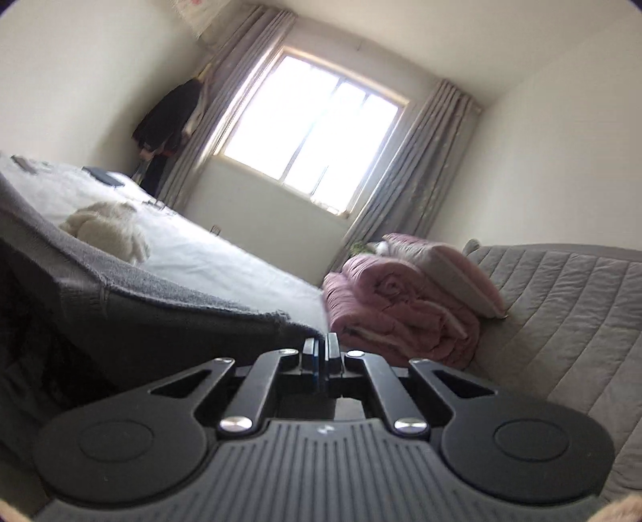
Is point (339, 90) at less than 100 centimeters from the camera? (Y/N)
N
